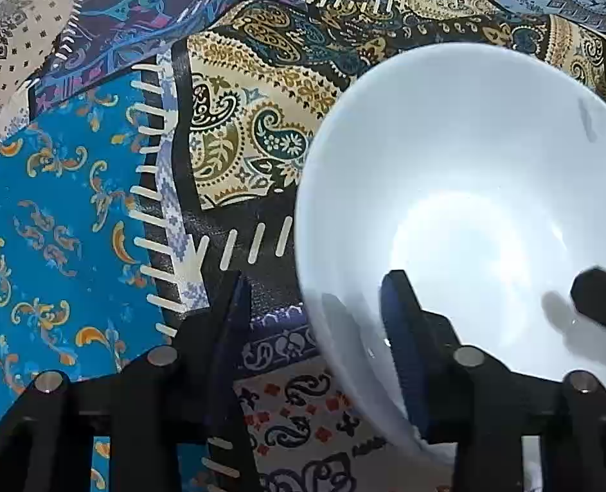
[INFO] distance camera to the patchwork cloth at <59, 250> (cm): 14.2
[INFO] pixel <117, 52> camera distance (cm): 19.8
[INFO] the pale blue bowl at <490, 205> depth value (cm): 14.4
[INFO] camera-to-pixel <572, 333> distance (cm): 12.8
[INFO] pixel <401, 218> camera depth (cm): 13.8
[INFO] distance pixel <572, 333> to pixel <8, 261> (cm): 23.8
